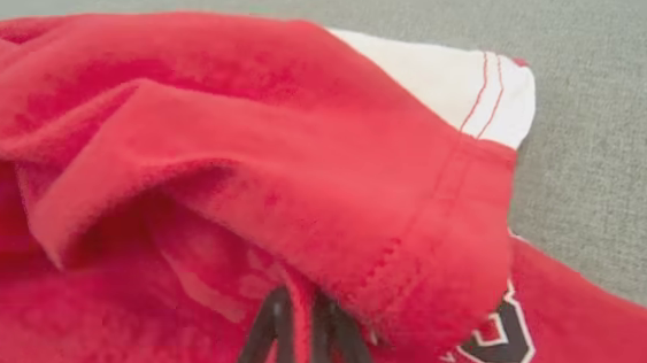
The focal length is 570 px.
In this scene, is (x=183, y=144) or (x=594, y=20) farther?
(x=594, y=20)

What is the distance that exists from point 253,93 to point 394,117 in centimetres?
3.5

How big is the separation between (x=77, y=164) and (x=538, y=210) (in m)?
0.119

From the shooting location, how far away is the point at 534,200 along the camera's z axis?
0.531 feet

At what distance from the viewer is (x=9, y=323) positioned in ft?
0.453

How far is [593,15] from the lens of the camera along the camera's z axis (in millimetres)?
241

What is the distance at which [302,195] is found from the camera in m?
0.103

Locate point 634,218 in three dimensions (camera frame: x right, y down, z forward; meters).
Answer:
(0.084, 0.010, 0.152)

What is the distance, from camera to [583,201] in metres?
0.159

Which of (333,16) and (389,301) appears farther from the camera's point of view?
(333,16)

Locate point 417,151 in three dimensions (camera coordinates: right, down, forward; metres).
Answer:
(0.022, -0.007, 0.133)

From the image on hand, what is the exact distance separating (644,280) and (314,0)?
0.199 m

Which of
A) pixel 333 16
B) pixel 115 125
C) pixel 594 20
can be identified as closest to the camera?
pixel 115 125

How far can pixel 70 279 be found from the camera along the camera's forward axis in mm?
145

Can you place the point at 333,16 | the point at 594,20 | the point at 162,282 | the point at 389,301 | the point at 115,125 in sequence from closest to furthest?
the point at 389,301 < the point at 115,125 < the point at 162,282 < the point at 594,20 < the point at 333,16

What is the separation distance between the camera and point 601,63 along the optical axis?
0.687 ft

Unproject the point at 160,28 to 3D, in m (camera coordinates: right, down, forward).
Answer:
(-0.039, -0.037, 0.140)

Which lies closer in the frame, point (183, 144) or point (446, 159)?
point (183, 144)

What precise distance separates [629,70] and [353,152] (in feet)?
0.436

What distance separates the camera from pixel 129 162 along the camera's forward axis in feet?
0.357

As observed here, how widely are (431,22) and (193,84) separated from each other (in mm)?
144

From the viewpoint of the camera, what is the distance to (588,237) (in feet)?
0.490
